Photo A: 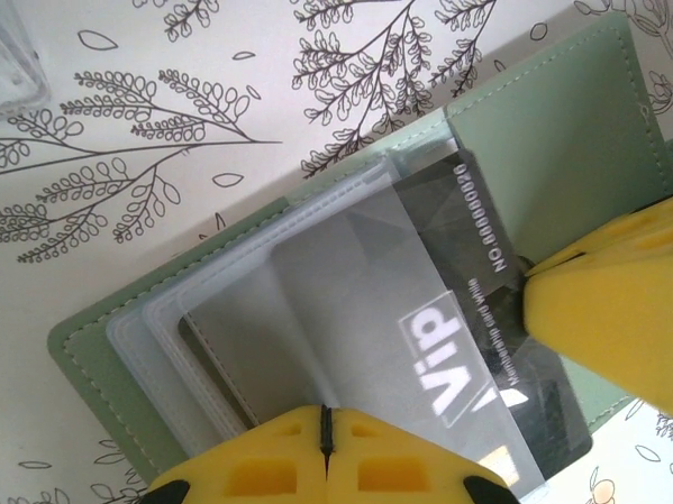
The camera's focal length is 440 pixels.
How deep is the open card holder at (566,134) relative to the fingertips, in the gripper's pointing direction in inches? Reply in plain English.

About 1.9 inches.

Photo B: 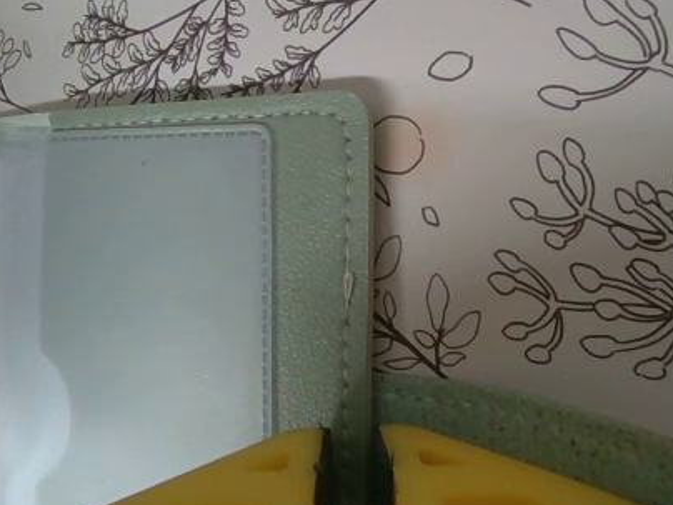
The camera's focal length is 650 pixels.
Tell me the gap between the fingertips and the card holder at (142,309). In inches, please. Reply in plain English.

About 1.6 inches from the card holder at (142,309).

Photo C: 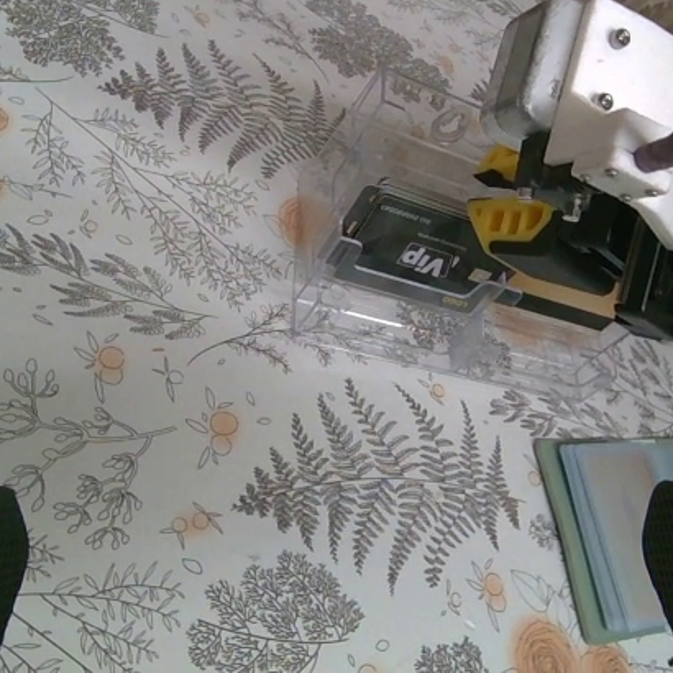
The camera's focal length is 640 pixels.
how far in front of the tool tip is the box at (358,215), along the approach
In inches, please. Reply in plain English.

8.4 inches more.

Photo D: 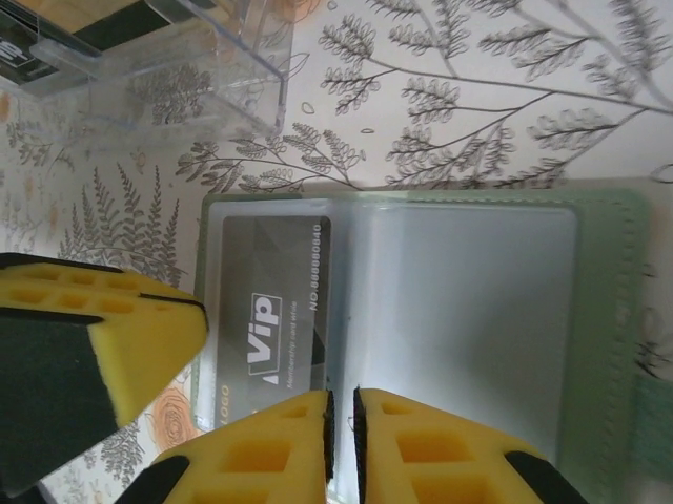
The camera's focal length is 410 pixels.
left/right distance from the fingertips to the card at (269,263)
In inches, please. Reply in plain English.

Something like 1.0 inches left.

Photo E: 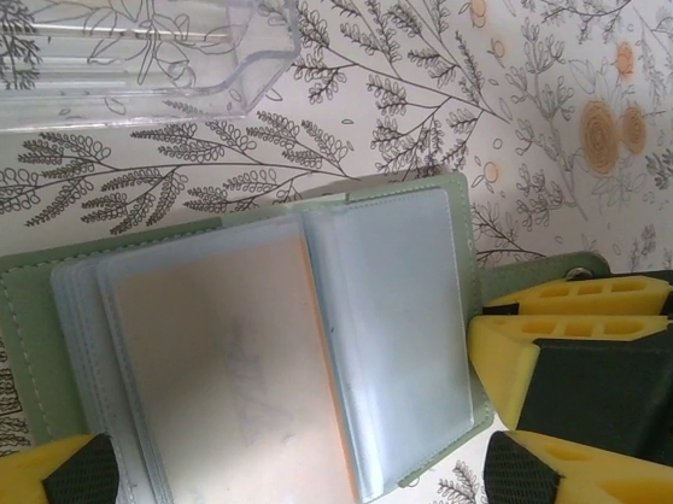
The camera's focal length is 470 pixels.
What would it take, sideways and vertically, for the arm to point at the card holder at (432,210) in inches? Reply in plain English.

1.9 inches right and 0.8 inches up, roughly.

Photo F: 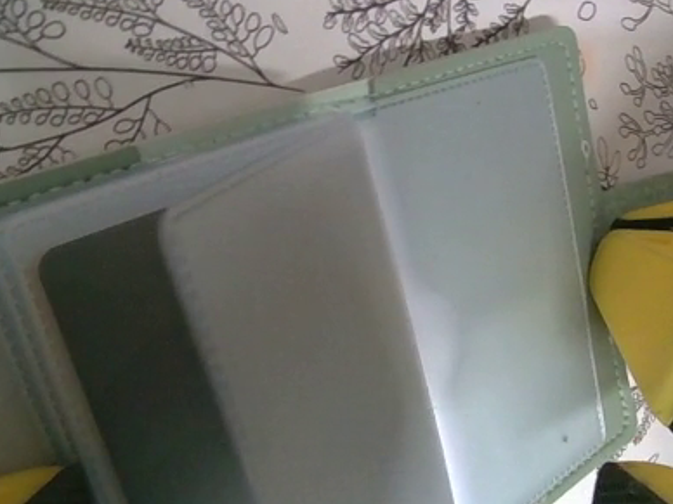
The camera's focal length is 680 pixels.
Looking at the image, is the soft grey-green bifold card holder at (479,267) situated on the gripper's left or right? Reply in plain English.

For the soft grey-green bifold card holder at (479,267), it's right.

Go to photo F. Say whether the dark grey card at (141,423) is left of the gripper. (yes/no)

yes

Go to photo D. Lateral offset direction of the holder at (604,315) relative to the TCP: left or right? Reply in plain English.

Right!

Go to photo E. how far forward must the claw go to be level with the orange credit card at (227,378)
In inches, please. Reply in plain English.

Close to 1.3 inches.

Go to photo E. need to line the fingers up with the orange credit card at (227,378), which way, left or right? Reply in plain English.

The answer is left.

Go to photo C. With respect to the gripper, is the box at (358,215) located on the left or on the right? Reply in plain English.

Right!

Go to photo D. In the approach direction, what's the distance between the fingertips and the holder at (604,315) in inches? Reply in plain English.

About 0.4 inches along the axis.

